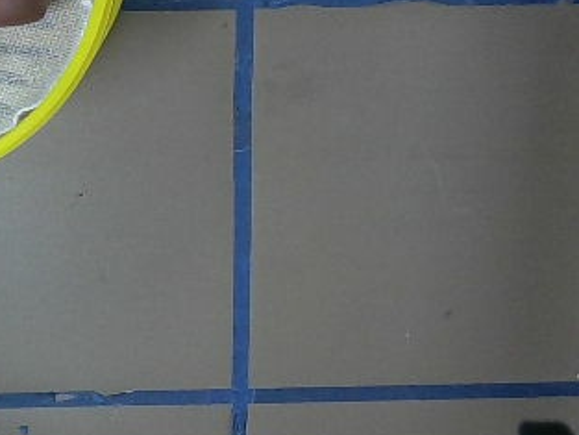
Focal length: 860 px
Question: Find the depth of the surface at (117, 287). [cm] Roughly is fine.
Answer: 50 cm

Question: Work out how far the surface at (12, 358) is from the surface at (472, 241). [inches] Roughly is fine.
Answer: 11 in

